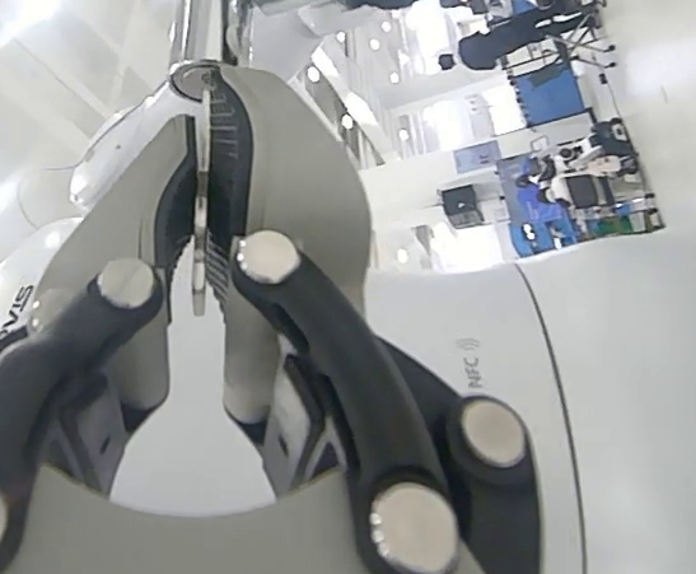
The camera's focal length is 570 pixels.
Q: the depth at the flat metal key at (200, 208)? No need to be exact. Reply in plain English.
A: The flat metal key at (200, 208) sits about 11 cm away.
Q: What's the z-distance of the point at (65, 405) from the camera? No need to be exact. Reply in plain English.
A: I'd estimate 8 cm.
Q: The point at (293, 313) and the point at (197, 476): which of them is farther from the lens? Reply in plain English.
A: The point at (197, 476), it's more distant.
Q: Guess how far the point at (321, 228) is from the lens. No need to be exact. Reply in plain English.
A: It's 10 cm away.
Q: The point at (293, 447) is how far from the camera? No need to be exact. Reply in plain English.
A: 9 cm.
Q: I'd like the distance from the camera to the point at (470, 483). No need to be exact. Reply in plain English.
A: 8 cm or so.
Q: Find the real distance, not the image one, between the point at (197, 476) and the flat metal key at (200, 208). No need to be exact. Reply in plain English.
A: I get 25 cm.
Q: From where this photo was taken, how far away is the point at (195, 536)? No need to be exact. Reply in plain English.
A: Approximately 7 cm.
